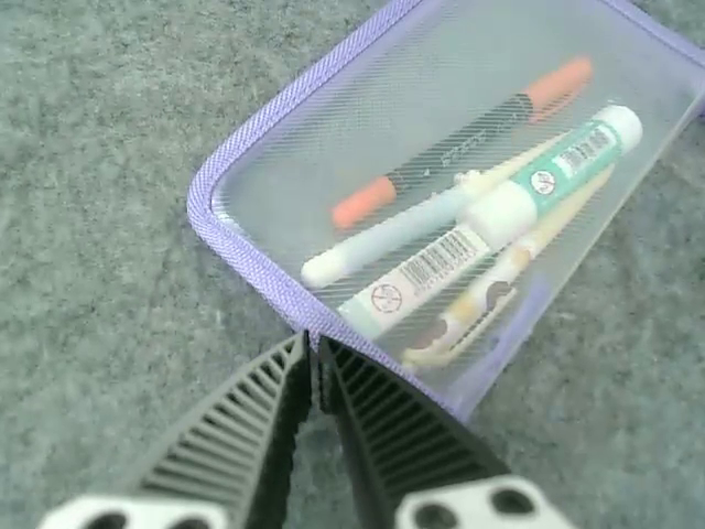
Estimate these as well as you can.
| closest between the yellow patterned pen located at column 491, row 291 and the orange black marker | yellow patterned pen |
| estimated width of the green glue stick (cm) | 1.9 |
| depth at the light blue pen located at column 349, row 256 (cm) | 17.8 |
